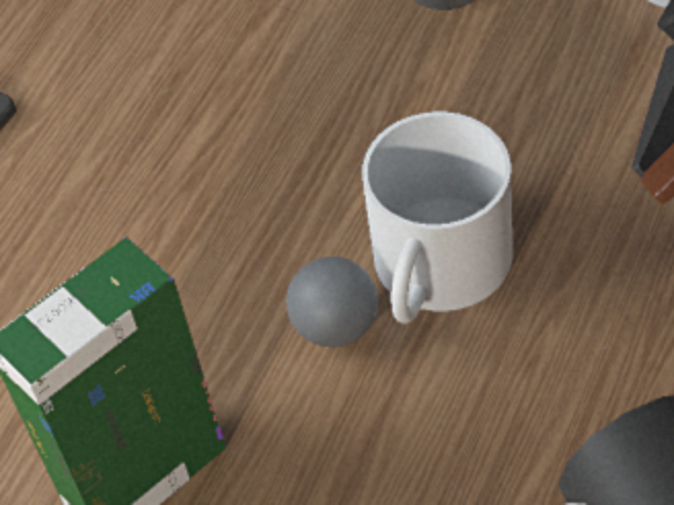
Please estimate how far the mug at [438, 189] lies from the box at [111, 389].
approx. 0.30 meters
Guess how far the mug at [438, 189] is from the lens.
approx. 1.16 meters
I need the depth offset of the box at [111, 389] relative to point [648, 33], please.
approx. -0.29 meters
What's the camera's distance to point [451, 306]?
approx. 1.12 meters
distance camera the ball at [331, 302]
approx. 1.07 meters
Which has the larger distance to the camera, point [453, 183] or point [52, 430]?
point [453, 183]
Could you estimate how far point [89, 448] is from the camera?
approx. 0.97 meters
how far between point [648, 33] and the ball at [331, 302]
approx. 0.34 meters
